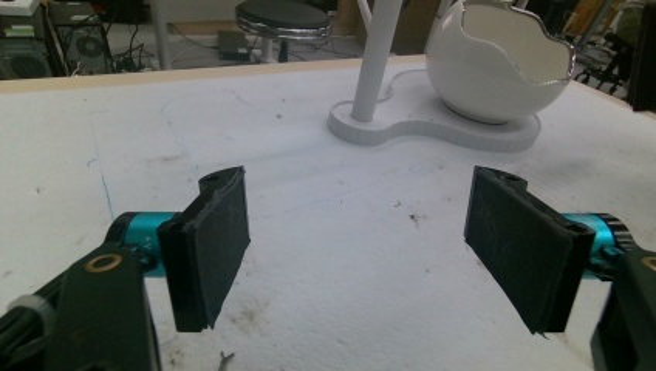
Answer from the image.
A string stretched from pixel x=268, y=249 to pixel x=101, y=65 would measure 59.6 in.
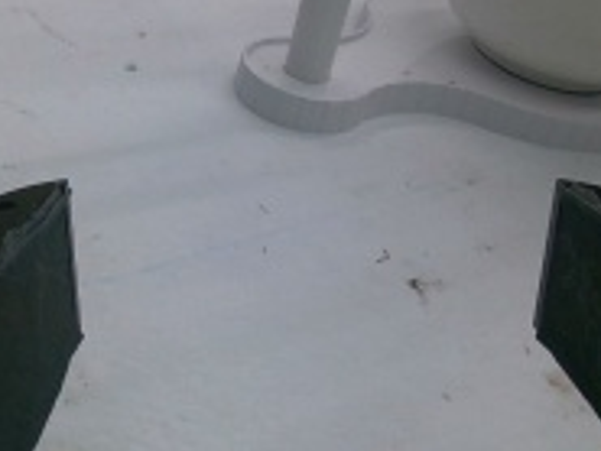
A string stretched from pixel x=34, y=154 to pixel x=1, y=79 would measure 2.0 in.
